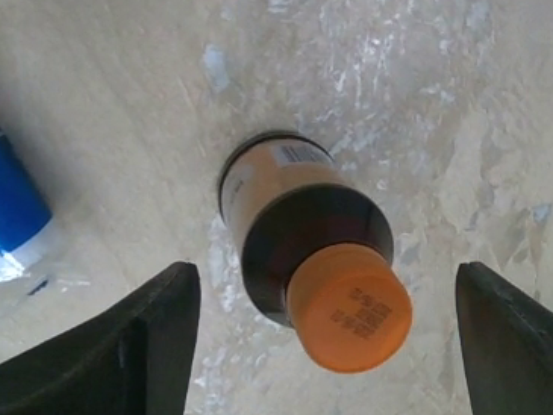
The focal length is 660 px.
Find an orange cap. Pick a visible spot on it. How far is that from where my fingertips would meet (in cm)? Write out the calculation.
Where the fingertips would meet: pixel (327, 276), depth ~ 15.0 cm
Orange cap: pixel (347, 296), depth ~ 15.5 cm
Ahead = object depth - fingertip depth = 15.5 - 15.0 = 0.5 cm
Right of the fingertips ~ 0.5 cm
Down from the fingertips ~ 0.5 cm
Distance = sqrt(ahead**2 + right**2 + down**2) = sqrt(0.5**2 + 0.5**2 + 0.5**2) = 0.9 cm
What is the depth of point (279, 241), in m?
0.169
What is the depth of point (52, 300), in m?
0.236
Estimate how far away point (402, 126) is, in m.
0.252
